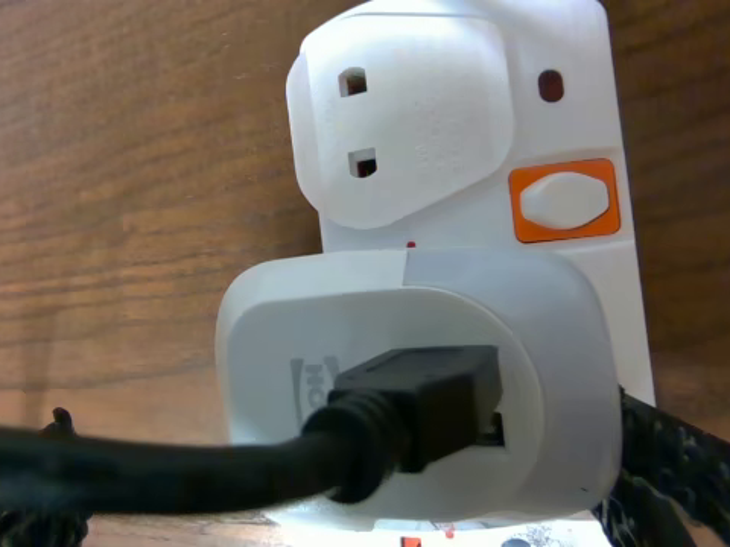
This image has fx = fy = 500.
The 3D distance between the point at (x=596, y=482) and the point at (x=187, y=441) comes to 0.126 meters.
The point at (x=187, y=441) sits 0.158 meters from the camera.
In camera coordinates, the point at (x=342, y=173) has a depth of 0.110 meters.
The estimated depth of the point at (x=405, y=61) from the camera is 0.105 meters.
Between the point at (x=701, y=473) and the point at (x=309, y=76), the more distant from the lens is the point at (x=309, y=76).
The camera depth at the point at (x=596, y=482) is 0.076 meters.
